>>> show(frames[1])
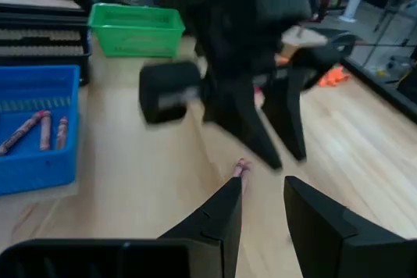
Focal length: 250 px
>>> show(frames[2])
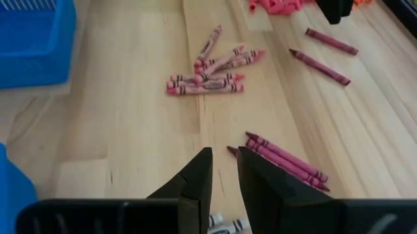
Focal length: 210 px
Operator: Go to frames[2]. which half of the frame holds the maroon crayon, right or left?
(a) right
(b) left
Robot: a
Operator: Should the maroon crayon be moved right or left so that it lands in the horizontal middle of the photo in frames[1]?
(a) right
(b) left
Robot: a
